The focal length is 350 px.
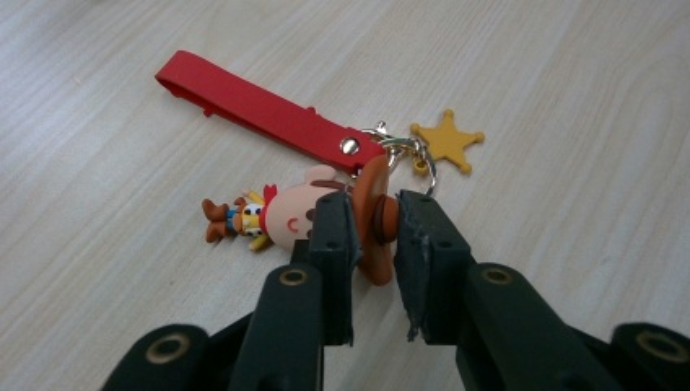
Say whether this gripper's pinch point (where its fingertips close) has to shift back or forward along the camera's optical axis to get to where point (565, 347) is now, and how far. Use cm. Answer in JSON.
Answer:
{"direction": "back", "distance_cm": 6.2}

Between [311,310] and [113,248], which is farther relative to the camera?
[113,248]

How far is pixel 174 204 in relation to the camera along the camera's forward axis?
0.463 ft

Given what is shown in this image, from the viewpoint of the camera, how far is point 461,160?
14.1 centimetres

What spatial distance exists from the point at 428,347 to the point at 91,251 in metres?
0.130

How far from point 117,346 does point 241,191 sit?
0.225 ft

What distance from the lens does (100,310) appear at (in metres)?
0.126

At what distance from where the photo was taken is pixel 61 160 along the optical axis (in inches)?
5.98

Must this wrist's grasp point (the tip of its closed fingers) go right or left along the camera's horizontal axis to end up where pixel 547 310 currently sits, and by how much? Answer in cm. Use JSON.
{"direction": "right", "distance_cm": 2.5}

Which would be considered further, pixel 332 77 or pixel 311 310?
pixel 332 77

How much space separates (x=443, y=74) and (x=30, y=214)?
18.5cm

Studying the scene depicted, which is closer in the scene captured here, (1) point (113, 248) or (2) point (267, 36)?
(1) point (113, 248)

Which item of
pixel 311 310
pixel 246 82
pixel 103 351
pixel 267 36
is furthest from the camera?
pixel 267 36

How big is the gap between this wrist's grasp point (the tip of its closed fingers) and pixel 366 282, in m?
0.021

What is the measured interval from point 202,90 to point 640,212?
17.8 centimetres

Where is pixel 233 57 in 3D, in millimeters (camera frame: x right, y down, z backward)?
(-54, -66, -170)

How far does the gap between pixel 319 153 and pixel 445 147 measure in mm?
51

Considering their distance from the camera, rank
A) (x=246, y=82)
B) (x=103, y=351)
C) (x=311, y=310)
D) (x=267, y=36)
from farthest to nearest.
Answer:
(x=267, y=36) → (x=246, y=82) → (x=103, y=351) → (x=311, y=310)

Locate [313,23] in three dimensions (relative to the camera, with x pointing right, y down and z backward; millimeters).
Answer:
(-16, -86, -176)

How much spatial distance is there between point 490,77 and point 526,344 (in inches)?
5.32

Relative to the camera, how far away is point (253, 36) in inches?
6.87

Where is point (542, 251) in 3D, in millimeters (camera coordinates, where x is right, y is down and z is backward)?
(71, 20, -127)

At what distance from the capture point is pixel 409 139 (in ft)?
0.476

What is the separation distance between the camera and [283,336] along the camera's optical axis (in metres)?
0.055

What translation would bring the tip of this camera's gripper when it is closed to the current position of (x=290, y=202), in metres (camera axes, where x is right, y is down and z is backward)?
(-0.026, -0.005, 0.009)

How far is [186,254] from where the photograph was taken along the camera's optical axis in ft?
0.436

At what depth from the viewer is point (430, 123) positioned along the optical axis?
0.150m
